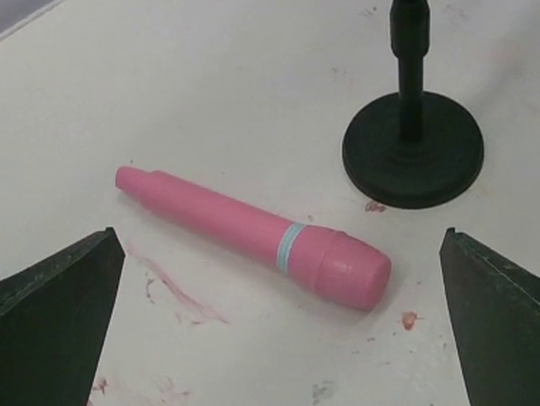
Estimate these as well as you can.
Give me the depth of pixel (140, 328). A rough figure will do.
Approx. 0.41 m

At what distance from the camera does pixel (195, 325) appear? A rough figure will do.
Approx. 0.40 m

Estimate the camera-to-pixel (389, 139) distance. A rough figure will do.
Approx. 0.44 m

